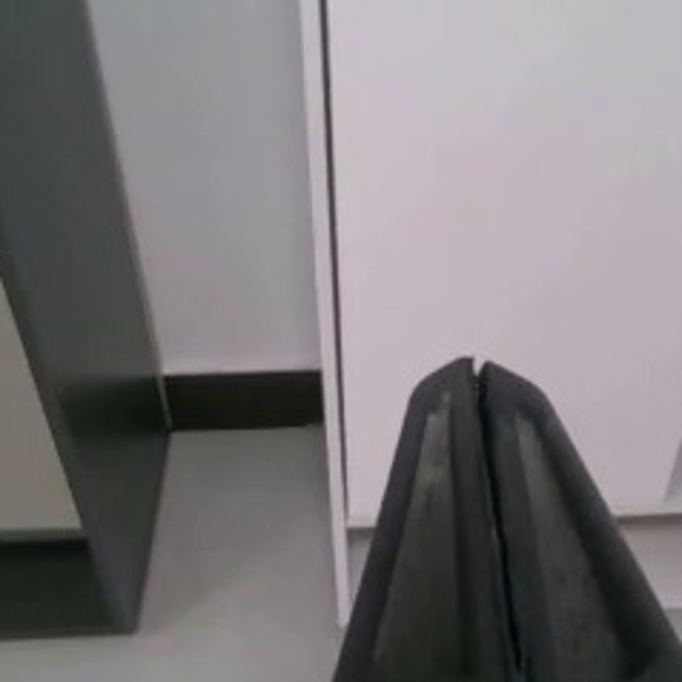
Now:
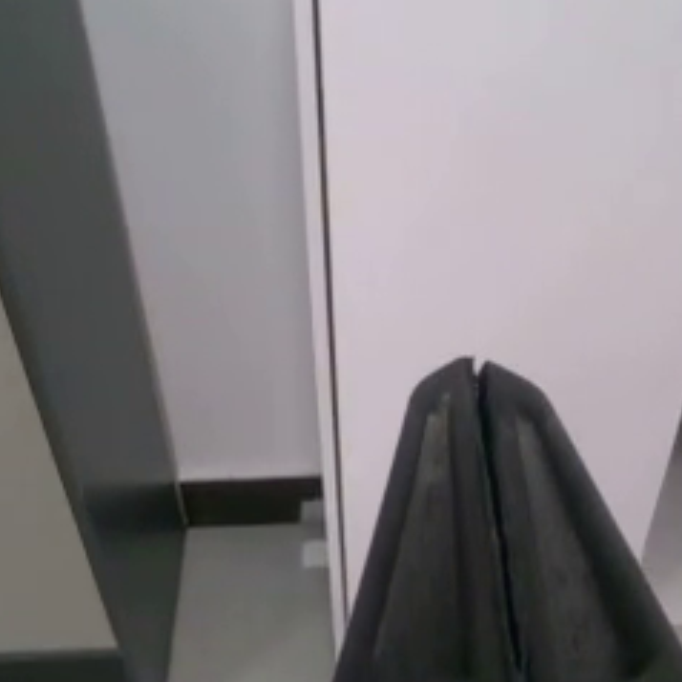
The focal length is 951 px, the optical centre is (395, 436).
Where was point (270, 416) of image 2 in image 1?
[263, 298]
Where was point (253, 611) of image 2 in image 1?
[243, 515]
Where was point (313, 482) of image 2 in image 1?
[312, 377]
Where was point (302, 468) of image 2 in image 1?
[300, 362]
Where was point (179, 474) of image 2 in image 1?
[162, 367]
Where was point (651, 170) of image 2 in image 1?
out of view
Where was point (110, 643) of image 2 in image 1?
[74, 522]
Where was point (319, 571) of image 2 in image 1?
[317, 472]
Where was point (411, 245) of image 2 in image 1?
out of view
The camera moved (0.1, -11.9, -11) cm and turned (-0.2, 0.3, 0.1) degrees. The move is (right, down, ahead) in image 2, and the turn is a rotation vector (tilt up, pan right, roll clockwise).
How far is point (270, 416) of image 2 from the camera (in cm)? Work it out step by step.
In image 1: (263, 298)
Lens distortion: small
With the camera's turn undone = (263, 298) rotated by (0.2, -0.3, -0.1) degrees = (258, 295)
Shift in y = 295 - 416 = -121 px
Pixels from centre = 295 - 436 = -141 px
Depth = (focal length * move down - pixels from centre * move ahead) / shift = (951 * (-11.9) - (-141) * (-11)) / (-121) = (-11316.9 - 1551) / (-121) = -12867.9 / (-121) = 106.3 cm
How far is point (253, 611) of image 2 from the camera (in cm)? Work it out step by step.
In image 1: (243, 515)
Lens distortion: small
With the camera's turn undone = (243, 515) rotated by (0.2, -0.3, -0.1) degrees = (238, 512)
Shift in y = 512 - 611 = -99 px
Pixels from centre = 512 - 436 = 76 px
Depth = (focal length * move down - pixels from centre * move ahead) / shift = (951 * (-11.9) - 76 * (-11)) / (-99) = (-11316.9 - (-836)) / (-99) = -10480.9 / (-99) = 105.9 cm
